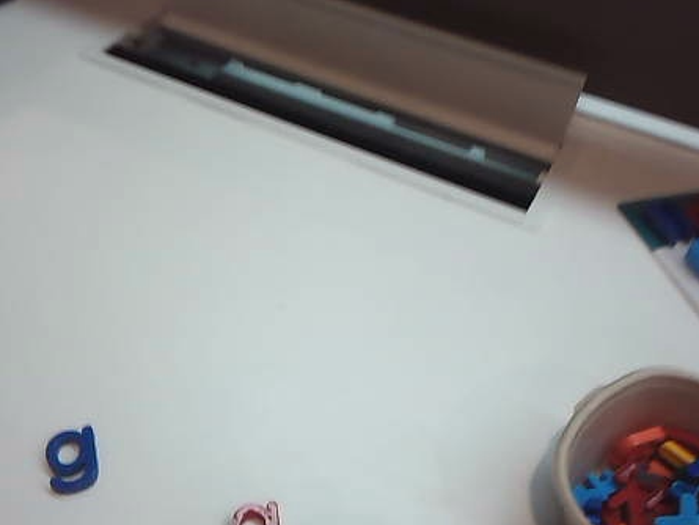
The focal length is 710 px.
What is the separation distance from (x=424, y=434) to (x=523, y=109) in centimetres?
29.2

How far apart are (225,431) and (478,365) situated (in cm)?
14.7

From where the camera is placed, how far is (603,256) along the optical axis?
0.478m

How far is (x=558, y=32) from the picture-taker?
551mm

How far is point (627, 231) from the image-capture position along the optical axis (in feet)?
1.632

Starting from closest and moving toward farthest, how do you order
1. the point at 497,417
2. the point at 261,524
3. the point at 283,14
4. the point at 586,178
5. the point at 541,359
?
the point at 261,524 < the point at 497,417 < the point at 541,359 < the point at 586,178 < the point at 283,14

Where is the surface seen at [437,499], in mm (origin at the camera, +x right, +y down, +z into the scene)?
(43, 115, 347)

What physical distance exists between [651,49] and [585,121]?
76 mm

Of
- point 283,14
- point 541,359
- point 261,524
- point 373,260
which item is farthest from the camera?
point 283,14

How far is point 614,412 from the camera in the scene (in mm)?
347

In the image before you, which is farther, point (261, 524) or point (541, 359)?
point (541, 359)

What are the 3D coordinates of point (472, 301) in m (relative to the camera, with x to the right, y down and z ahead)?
(0.075, 0.024, 0.440)

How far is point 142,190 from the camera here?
19.11 inches

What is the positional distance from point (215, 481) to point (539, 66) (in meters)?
0.377

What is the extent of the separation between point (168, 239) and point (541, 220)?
0.827 feet

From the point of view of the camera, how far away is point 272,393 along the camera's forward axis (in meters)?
0.381

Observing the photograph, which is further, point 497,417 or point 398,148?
point 398,148

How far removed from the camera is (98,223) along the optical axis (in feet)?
1.508

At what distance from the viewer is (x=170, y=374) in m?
0.383

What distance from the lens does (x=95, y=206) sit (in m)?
0.471

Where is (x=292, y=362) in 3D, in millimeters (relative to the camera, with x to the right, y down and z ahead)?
(-32, 56, 396)

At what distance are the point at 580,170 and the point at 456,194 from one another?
0.103m

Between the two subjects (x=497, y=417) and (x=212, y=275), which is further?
(x=212, y=275)
